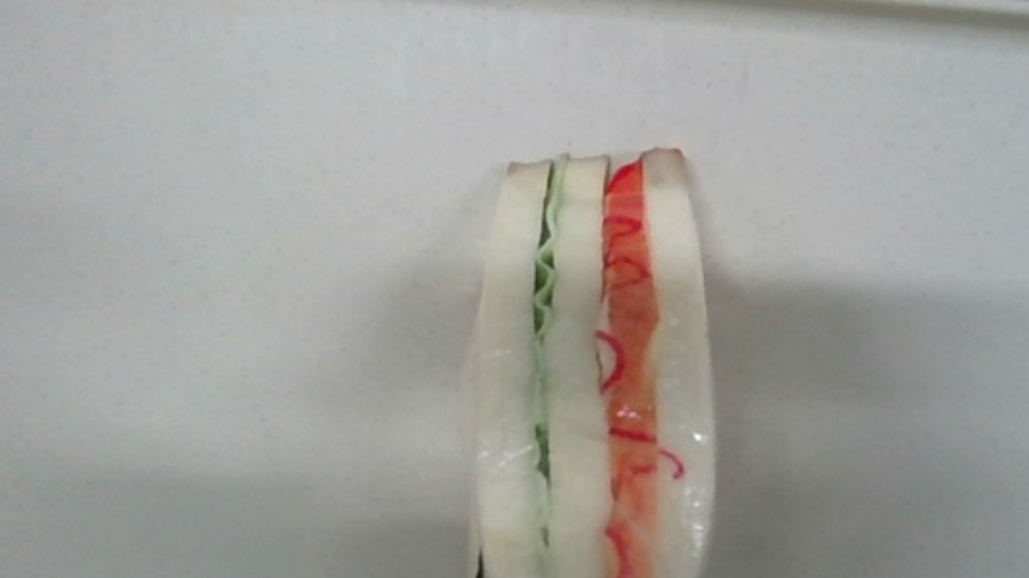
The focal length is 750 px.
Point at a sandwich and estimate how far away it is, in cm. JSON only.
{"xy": [594, 486], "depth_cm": 13.5}
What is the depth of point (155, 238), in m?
0.202
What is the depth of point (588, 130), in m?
0.197
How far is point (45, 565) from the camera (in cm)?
22.9
